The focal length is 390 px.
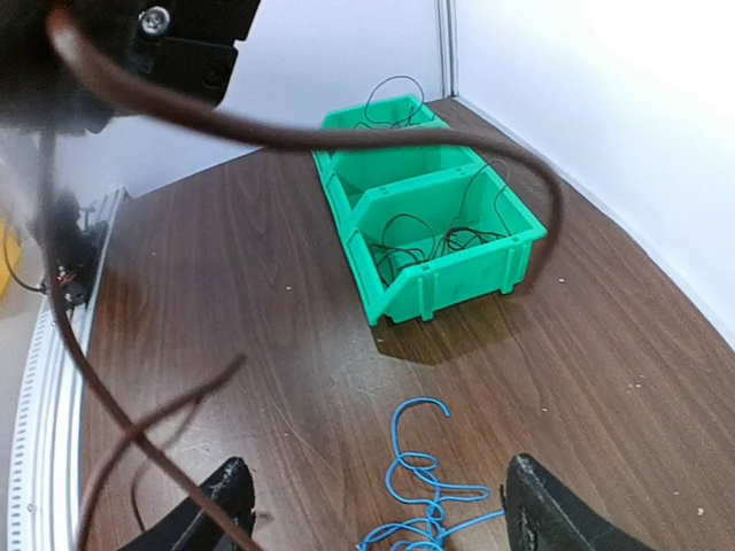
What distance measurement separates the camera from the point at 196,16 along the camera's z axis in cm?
8.2

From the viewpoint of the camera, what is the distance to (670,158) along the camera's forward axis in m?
0.354

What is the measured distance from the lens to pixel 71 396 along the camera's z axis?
0.358 metres

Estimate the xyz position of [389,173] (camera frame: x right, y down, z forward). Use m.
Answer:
(0.023, -0.135, 0.521)

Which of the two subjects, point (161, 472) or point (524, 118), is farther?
point (524, 118)

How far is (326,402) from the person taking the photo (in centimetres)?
33.6

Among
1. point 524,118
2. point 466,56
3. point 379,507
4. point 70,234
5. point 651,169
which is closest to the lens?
point 379,507

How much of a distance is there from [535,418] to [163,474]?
1.119 feet

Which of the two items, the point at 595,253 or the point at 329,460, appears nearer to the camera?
the point at 329,460

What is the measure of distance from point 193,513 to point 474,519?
0.260m

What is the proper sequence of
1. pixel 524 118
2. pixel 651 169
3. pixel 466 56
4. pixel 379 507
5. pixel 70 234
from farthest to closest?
pixel 466 56, pixel 524 118, pixel 70 234, pixel 651 169, pixel 379 507

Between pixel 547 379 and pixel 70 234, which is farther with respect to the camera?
pixel 70 234

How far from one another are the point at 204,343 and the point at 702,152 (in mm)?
591

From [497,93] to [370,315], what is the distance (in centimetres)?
52.4

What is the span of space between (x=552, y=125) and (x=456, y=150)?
0.212 meters

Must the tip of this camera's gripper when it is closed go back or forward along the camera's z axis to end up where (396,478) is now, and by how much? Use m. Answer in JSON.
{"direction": "forward", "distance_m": 0.190}

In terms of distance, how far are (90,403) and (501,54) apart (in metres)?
0.803

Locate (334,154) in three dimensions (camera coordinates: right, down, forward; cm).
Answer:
(-5.1, -15.7, 50.0)

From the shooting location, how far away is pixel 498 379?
329 millimetres

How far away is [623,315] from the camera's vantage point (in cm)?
35.1

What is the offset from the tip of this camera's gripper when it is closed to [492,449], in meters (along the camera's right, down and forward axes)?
(0.096, 0.090, 0.195)

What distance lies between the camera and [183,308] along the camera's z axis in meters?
0.434

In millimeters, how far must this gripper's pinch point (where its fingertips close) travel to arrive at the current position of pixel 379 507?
217

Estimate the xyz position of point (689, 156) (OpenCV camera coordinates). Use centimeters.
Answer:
(35.7, -13.1, 32.5)

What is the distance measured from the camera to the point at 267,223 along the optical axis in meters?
0.522

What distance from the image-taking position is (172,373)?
0.372m

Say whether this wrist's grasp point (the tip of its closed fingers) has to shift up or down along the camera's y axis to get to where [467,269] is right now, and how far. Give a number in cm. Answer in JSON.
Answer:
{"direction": "up", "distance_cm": 5.8}
